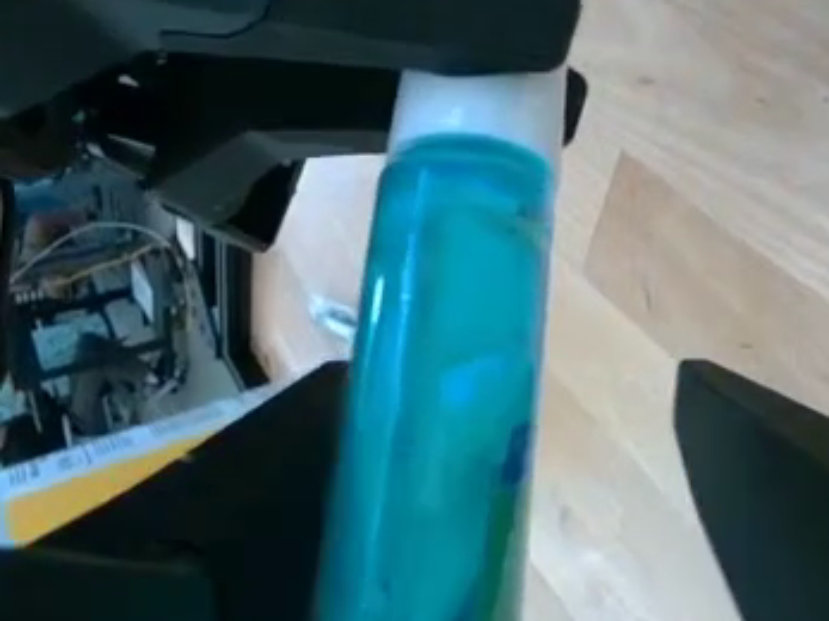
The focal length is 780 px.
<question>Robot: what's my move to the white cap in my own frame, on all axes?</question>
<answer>Left by 0.2 cm, up by 4.0 cm and back by 0.5 cm.</answer>
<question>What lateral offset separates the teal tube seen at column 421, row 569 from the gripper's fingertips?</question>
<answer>Left by 1.2 cm.</answer>
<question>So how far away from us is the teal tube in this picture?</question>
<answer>7.4 cm.</answer>
